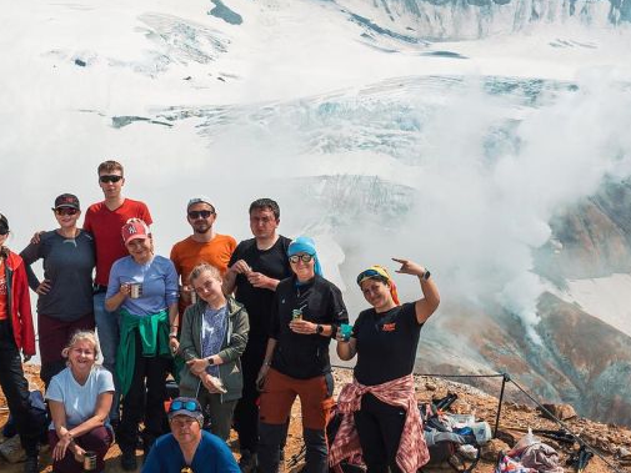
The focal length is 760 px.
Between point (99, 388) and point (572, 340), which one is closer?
point (99, 388)

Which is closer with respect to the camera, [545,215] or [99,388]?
[99,388]

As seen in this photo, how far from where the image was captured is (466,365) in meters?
47.8

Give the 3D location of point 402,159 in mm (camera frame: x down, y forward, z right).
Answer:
(-6947, 73317, 7831)

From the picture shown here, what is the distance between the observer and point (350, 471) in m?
6.43

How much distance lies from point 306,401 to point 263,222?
1.38 metres

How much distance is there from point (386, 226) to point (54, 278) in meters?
57.6

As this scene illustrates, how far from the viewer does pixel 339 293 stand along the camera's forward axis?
18.9ft

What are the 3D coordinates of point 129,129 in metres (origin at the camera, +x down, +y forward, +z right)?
(-10.84, 77.55, -19.23)

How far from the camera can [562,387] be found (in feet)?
176

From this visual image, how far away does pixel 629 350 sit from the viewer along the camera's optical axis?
183 ft

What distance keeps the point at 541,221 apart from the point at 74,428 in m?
68.7

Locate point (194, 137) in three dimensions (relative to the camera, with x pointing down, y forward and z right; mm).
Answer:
(-9742, 76897, -12408)

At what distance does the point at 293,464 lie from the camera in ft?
22.2

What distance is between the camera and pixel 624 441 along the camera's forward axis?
25.1 ft

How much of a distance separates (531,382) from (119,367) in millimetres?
48833

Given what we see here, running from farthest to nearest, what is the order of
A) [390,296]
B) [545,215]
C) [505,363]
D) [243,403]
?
[545,215], [505,363], [243,403], [390,296]

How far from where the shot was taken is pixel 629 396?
52460mm

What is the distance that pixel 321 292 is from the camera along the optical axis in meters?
5.46

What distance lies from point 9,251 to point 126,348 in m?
1.24

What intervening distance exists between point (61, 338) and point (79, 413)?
0.88m

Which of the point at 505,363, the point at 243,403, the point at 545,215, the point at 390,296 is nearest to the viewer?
the point at 390,296

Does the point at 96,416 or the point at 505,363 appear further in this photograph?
the point at 505,363
